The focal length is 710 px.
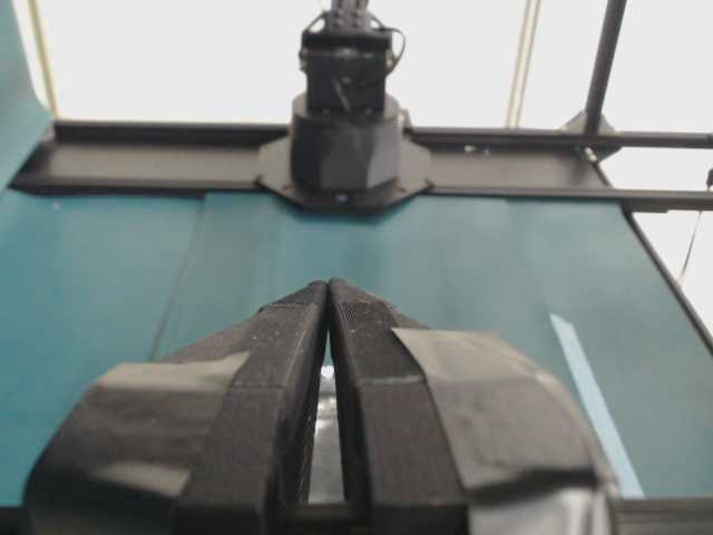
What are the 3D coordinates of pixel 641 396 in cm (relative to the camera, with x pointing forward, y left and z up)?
(52.4, -22.0, -9.9)

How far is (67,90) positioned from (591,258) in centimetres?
98.3

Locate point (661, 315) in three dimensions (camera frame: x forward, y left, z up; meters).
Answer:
(0.610, -0.274, -0.046)

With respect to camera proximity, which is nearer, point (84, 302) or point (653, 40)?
point (84, 302)

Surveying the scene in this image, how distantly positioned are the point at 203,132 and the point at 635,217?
0.530m

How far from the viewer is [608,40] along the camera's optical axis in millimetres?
881

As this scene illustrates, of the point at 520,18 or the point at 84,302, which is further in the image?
the point at 520,18

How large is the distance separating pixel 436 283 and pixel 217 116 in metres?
0.768

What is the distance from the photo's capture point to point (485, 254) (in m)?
0.680

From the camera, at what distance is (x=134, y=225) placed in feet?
2.366

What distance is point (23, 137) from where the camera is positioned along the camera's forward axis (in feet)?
2.775

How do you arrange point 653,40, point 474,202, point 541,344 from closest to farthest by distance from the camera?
point 541,344 → point 474,202 → point 653,40

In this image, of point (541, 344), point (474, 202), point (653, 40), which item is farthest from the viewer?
point (653, 40)

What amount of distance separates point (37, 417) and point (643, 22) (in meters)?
1.010

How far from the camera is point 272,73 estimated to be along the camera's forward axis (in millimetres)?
1211

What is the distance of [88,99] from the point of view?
50.21 inches

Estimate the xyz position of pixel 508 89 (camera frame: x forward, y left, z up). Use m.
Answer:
(1.212, -0.282, 0.295)

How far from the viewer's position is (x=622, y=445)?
483 mm

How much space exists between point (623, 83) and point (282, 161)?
619 mm

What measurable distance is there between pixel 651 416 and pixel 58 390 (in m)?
0.429

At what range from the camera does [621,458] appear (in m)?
0.473

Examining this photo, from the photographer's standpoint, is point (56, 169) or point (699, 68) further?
point (699, 68)

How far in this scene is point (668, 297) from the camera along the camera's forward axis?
2.077 feet
